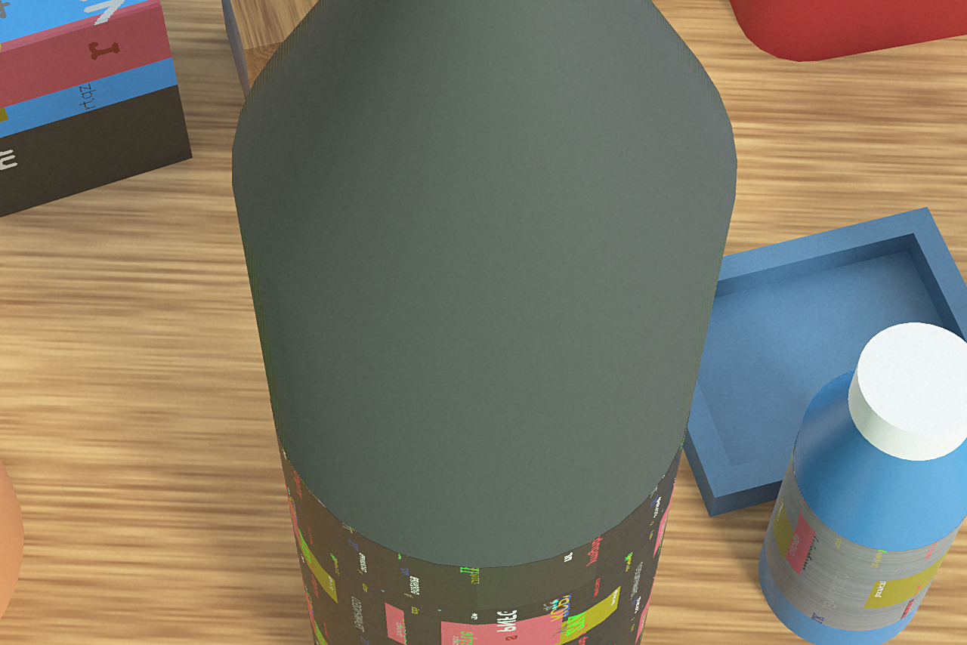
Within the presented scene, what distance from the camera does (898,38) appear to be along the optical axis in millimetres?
641

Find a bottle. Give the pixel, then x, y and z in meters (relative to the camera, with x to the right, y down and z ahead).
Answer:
(871, 492), at (0.093, 0.041, 0.462)

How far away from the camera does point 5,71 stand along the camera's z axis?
55.2 centimetres

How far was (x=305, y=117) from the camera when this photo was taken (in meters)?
0.308

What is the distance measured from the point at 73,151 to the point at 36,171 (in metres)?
0.013

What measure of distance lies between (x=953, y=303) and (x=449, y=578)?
25.1cm

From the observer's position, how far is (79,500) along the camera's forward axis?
21.90 inches

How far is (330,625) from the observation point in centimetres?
44.8

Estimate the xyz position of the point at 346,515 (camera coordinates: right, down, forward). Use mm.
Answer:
(-27, 38, 379)

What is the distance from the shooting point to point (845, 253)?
0.590 meters

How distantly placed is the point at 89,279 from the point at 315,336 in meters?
0.289

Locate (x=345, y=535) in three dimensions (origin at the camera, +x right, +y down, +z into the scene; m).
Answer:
(-0.028, 0.043, 0.388)

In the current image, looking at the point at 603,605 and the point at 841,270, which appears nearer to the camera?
the point at 603,605

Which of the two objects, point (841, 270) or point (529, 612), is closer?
point (529, 612)

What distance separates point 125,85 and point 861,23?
23.9 cm

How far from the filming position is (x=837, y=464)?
466 mm

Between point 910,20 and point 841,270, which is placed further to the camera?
point 910,20

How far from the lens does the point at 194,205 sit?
2.000 feet
